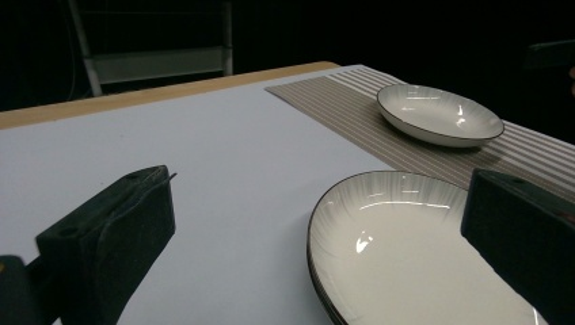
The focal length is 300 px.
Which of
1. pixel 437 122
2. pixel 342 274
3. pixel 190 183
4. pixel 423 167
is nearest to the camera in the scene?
pixel 342 274

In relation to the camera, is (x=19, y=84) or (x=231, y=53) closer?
(x=19, y=84)

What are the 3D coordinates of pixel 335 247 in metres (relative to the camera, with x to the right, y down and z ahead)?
(0.036, 0.064, 0.223)

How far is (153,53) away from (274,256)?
1638 millimetres

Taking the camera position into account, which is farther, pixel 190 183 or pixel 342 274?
pixel 190 183

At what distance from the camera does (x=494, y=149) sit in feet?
1.36

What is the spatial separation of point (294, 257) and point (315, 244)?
4.0cm

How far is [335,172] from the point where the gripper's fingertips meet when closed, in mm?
225

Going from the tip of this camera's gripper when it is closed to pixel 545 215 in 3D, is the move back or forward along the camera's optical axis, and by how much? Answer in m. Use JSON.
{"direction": "back", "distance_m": 0.048}

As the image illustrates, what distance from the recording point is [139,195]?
0.232ft

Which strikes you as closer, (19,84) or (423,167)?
(423,167)

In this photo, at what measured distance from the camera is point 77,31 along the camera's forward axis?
1.31 meters

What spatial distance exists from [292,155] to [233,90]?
205mm

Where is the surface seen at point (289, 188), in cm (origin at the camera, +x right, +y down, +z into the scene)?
(0.2, 2.7, 30.2)

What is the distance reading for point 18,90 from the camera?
1.26 meters

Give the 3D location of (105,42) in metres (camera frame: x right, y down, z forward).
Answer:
(-0.884, -0.583, 1.412)

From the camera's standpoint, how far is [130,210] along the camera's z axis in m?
0.07

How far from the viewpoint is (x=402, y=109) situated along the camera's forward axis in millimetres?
496

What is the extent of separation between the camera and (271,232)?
25.4 cm

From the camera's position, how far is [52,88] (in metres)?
1.41

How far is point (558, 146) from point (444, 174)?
23.7cm

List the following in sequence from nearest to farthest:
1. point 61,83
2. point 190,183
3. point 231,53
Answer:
point 190,183
point 61,83
point 231,53

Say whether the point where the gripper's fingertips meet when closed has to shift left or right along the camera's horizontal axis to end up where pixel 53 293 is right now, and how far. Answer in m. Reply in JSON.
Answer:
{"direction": "left", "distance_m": 0.053}

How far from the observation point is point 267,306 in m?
0.20

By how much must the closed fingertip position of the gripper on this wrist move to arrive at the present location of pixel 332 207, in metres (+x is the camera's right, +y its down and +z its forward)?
(0.027, 0.029, 0.124)

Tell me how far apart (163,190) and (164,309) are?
0.488 ft
